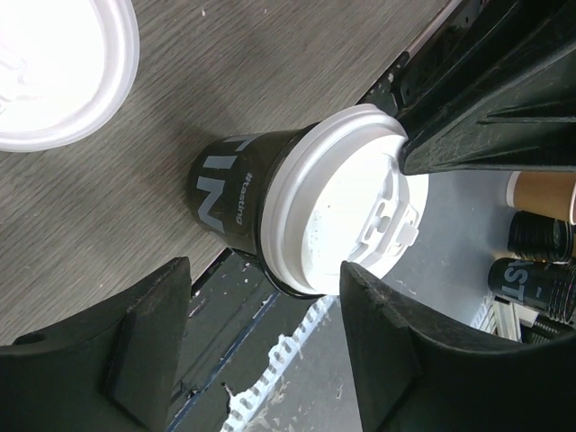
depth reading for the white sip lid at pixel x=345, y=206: 16.0 cm
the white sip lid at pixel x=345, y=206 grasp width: 8.1 cm
